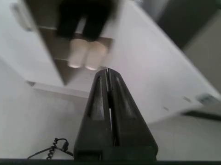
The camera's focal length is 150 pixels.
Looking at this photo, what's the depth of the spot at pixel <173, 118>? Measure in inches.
44.3 inches
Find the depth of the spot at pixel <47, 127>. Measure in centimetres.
100.9 centimetres
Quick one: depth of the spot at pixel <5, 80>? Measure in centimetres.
109.4 centimetres
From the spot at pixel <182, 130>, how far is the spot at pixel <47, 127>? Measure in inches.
37.4 inches
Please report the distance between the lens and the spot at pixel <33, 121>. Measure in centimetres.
101.4 centimetres
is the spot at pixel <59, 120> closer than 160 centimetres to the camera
Yes
